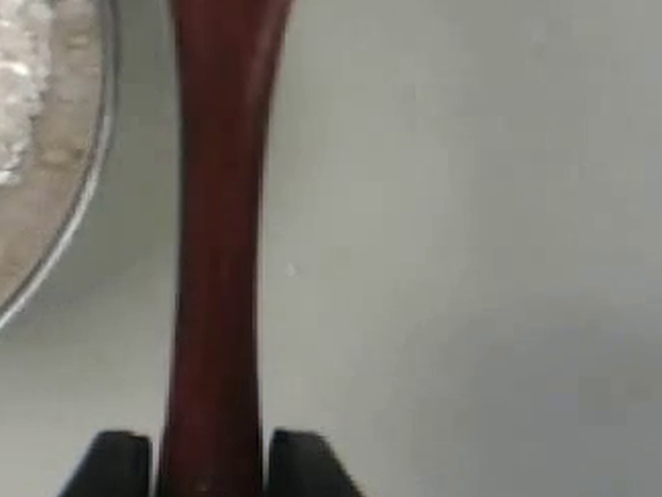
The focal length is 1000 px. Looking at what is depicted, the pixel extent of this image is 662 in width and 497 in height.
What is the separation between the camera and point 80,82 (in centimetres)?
15.4

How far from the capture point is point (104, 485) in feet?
0.322

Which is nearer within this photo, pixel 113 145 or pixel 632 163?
pixel 113 145

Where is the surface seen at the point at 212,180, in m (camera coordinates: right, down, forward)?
(-0.011, -0.006, 0.093)

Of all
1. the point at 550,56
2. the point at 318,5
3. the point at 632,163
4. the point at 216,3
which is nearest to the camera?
the point at 216,3

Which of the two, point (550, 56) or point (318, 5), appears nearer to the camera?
point (318, 5)

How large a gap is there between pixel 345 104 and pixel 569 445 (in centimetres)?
15.8

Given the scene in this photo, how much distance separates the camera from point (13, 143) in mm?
170

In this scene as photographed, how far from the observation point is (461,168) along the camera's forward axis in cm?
26.4

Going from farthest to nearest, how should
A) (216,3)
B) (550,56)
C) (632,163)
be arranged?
(632,163) > (550,56) > (216,3)

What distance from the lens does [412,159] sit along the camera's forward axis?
257 millimetres

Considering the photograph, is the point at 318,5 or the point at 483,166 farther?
the point at 483,166

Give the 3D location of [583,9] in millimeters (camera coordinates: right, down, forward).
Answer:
(60, -57, 250)

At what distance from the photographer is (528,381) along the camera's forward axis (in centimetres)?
31.8

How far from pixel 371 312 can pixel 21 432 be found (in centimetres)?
10.1

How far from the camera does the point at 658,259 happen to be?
1.005ft

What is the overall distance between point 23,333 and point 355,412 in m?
0.104

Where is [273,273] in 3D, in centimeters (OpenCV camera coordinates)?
(-1.5, 0.7, 26.3)

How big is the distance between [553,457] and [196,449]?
262 mm

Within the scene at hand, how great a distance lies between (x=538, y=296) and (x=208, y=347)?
21.3 cm

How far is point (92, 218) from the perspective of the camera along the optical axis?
236 mm

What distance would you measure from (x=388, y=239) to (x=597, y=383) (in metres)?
0.101

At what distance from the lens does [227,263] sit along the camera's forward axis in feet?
0.315
